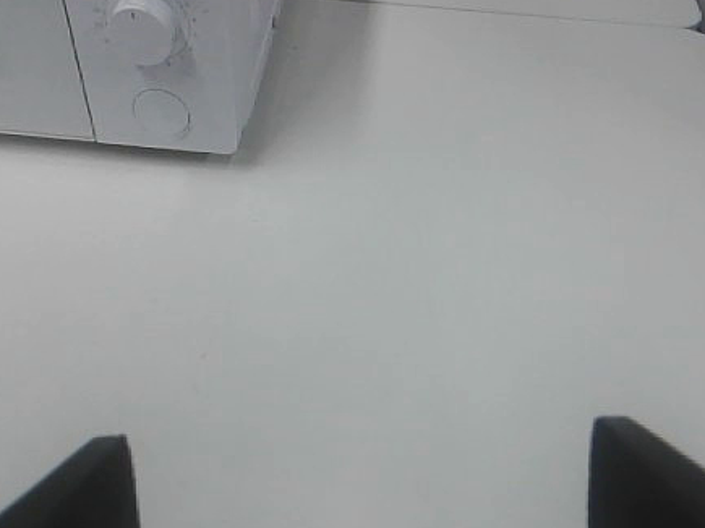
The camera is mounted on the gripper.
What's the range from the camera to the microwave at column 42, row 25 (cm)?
about 47.2 centimetres
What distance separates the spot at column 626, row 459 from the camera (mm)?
about 104 millimetres
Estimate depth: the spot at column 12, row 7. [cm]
about 46.5 centimetres
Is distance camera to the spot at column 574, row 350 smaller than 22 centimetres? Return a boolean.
false
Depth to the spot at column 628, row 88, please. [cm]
about 64.1 centimetres
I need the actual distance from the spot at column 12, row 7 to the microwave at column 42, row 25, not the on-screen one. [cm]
about 1.8 centimetres
